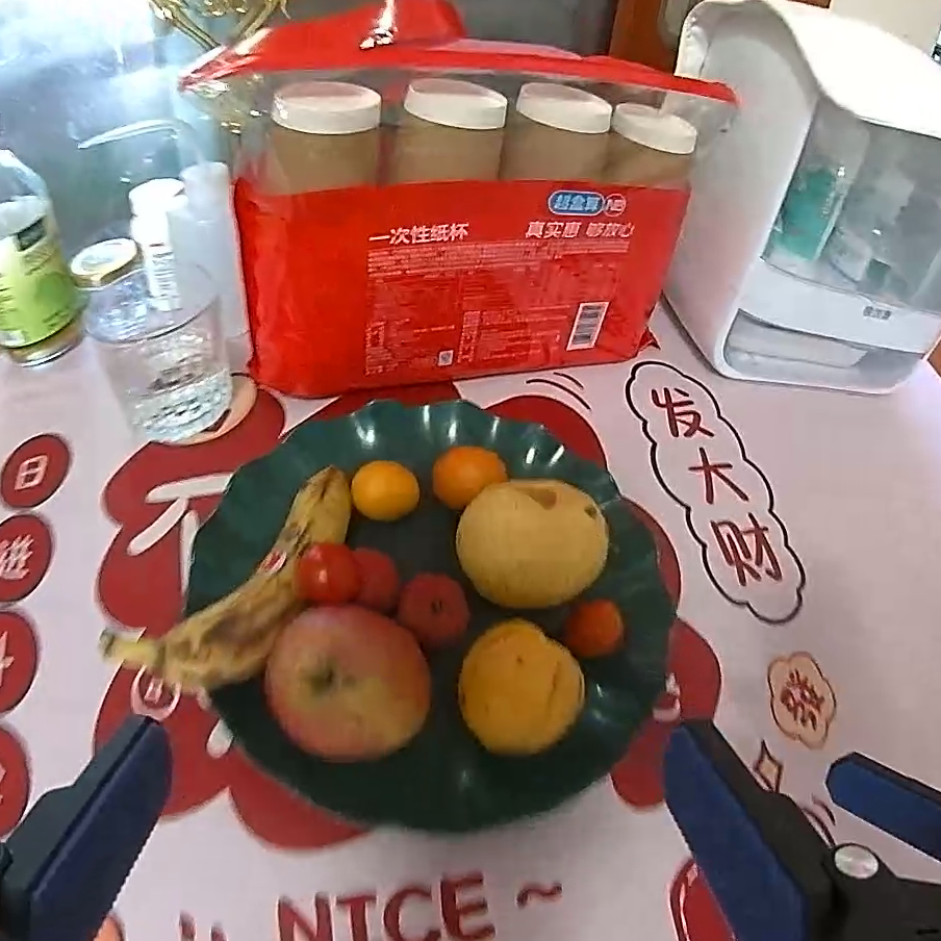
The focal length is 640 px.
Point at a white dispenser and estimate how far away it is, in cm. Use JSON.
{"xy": [856, 194], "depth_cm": 31.7}
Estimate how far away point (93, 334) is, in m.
0.419
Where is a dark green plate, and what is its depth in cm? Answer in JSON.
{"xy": [439, 781], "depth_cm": 26.4}
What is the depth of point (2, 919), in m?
0.061
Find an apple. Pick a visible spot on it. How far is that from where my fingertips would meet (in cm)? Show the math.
Where the fingertips would meet: at (408, 716), depth ≈ 13.1 cm
Apple: at (347, 678), depth ≈ 23.9 cm
Ahead = object depth - fingertip depth = 23.9 - 13.1 = 10.8 cm
Right of the fingertips ≈ -2.3 cm
Down from the fingertips ≈ 1.4 cm
Distance = √(ahead² + right² + down²) = √(10.8² + (-2.3)² + 1.4²) = 11.1 cm
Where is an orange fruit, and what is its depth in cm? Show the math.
Location: (462, 471)
Edges: (434, 493), (495, 452)
Size in the image = √((495 - 434)² + (493 - 452)²) = 73 px
Actual size ≈ 3.8 cm
Distance = focal length · actual size / size in the image = 640 · 3.8 / 73 = 33.3 cm
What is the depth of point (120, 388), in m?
0.349
